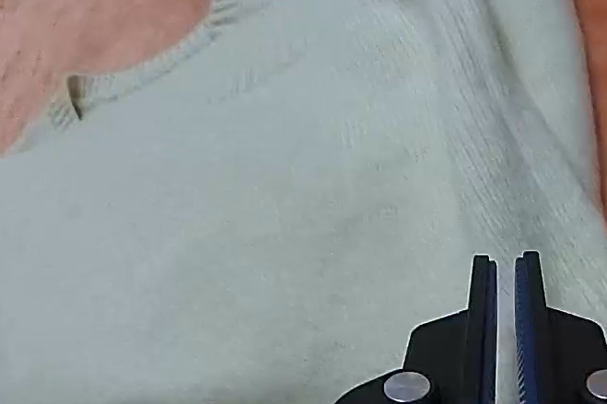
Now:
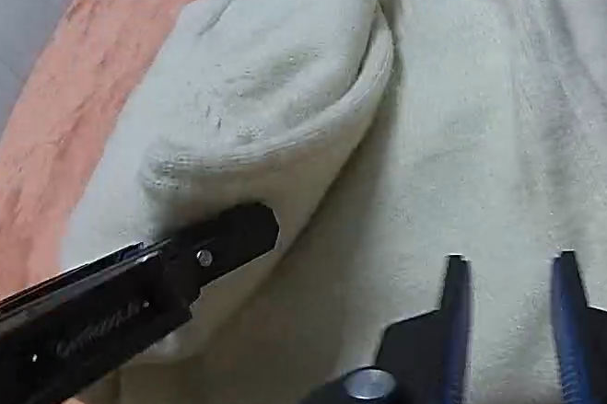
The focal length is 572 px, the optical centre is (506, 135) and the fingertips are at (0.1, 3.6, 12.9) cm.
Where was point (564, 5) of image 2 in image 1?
[502, 18]
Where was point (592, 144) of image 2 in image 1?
[549, 196]
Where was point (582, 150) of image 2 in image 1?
[537, 205]
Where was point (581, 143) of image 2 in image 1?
[535, 196]
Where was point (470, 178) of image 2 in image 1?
[399, 256]
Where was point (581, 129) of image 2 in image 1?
[533, 177]
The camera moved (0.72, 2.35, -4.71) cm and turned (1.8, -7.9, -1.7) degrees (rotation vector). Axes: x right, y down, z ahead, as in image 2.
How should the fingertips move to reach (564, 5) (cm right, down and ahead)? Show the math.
In image 1: (502, 18)
Lens distortion: small
With the camera's turn undone = (502, 18) rotated by (-1.8, 7.9, 1.7) degrees = (584, 37)
Disparity in y = 37 - 5 = 32 px
Pixels from centre = 37 - 135 = -98 px
Depth = (focal length * move down - pixels from centre * move ahead) / disparity = (572 * 2.35 - (-98) * (-4.71)) / 32 = (1344.2 - 461.58) / 32 = 882.62 / 32 = 27.6 cm
Right of the camera = (x - centre x) * depth / focal length = (564 - 506) * 27.6 / 572 = 2.8 cm
Down from the camera = (y - centre y) * depth / focal length = (5 - 135) * 27.6 / 572 = -6.3 cm
From the fingertips = (right, down, depth) - fingertips = (2.8, -6.3, 27.6) - (0.1, 3.6, 12.9) = (2.7, -9.9, 14.7) cm
Would the fingertips close on that exact spot? no
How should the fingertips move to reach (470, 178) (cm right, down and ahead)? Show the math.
In image 1: (399, 256)
Lens distortion: small
With the camera's turn undone = (399, 256) rotated by (-1.8, 7.9, 1.7) degrees = (475, 271)
Disparity in y = 271 - 178 = 93 px
Pixels from centre = 271 - 135 = 136 px
Depth = (focal length * move down - pixels from centre * move ahead) / disparity = (572 * 2.35 - 136 * (-4.71)) / 93 = (1344.2 - (-640.56)) / 93 = 1984.76 / 93 = 21.3 cm
Right of the camera = (x - centre x) * depth / focal length = (470 - 506) * 21.3 / 572 = -1.3 cm
Down from the camera = (y - centre y) * depth / focal length = (178 - 135) * 21.3 / 572 = 1.6 cm
From the fingertips = (right, down, depth) - fingertips = (-1.3, 1.6, 21.3) - (0.1, 3.6, 12.9) = (-1.4, -2.0, 8.4) cm
Would the fingertips close on that exact spot? no
